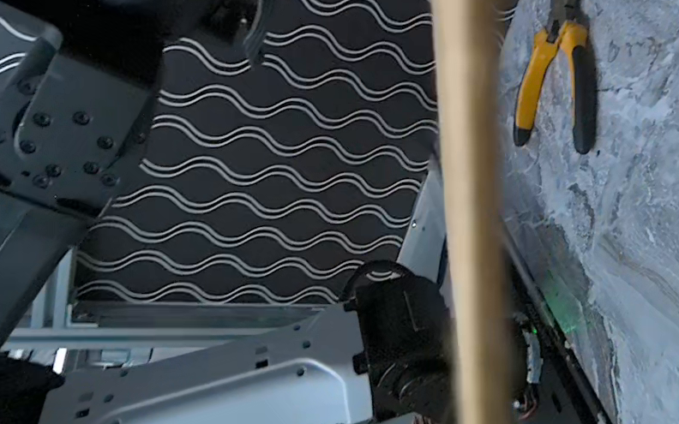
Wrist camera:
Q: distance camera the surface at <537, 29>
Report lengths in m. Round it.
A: 0.52m
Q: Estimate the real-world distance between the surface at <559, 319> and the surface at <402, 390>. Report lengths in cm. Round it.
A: 14cm
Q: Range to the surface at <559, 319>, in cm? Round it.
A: 46cm
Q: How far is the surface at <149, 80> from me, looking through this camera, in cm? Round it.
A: 26cm
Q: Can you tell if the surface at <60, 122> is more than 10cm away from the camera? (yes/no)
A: Yes
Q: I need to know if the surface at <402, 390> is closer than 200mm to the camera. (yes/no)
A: No
